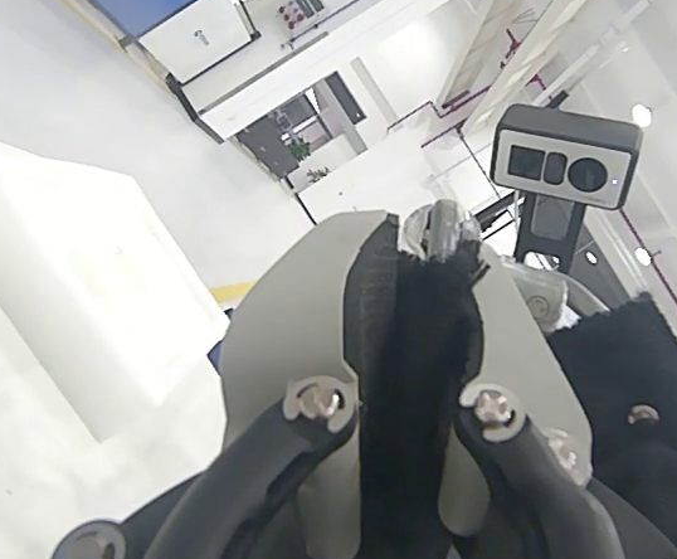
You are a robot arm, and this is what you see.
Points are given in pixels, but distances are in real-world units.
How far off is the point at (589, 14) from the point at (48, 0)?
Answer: About 462.1 cm.
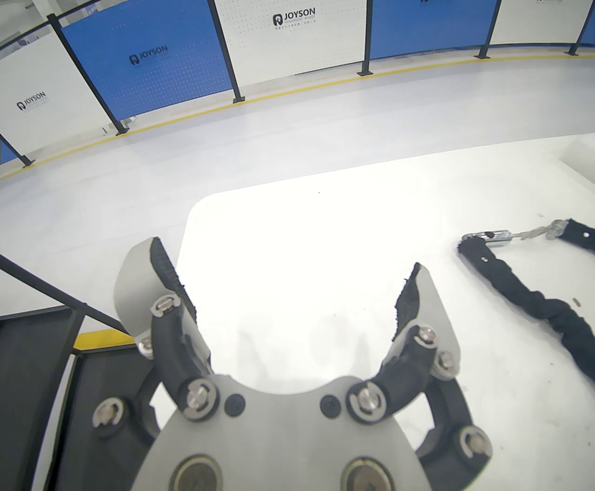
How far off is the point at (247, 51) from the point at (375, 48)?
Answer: About 130.4 cm.
